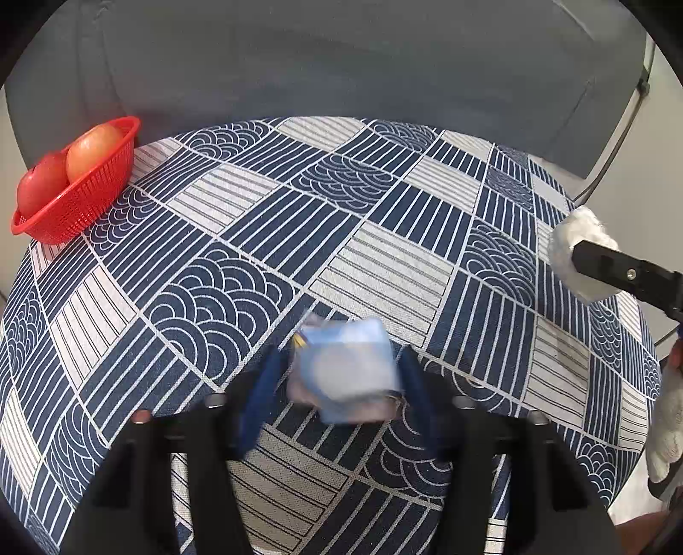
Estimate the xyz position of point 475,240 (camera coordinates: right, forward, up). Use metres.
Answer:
(0.110, 0.195, 0.037)

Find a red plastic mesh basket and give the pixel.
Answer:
[77,188]

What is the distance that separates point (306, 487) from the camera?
9.3 cm

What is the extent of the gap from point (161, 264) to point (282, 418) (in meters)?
0.13

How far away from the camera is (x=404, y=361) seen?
0.347 ft

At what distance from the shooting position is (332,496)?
9.1 centimetres

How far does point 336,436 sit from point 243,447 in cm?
5.8

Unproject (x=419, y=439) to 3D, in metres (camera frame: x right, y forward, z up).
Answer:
(0.038, 0.110, -0.076)

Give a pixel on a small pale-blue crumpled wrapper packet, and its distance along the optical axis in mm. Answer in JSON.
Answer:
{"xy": [348, 374], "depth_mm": 99}

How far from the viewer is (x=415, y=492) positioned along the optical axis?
0.09 m

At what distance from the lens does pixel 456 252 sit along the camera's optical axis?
0.605 feet

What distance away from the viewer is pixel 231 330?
0.431 feet

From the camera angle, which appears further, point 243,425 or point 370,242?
point 370,242

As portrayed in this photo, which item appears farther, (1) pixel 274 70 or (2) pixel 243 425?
(1) pixel 274 70

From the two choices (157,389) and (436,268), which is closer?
(157,389)

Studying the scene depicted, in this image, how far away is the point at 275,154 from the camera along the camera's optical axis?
9.00 inches

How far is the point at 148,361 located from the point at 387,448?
0.13 metres

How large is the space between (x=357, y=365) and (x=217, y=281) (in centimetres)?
10.0

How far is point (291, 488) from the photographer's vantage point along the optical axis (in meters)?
0.09
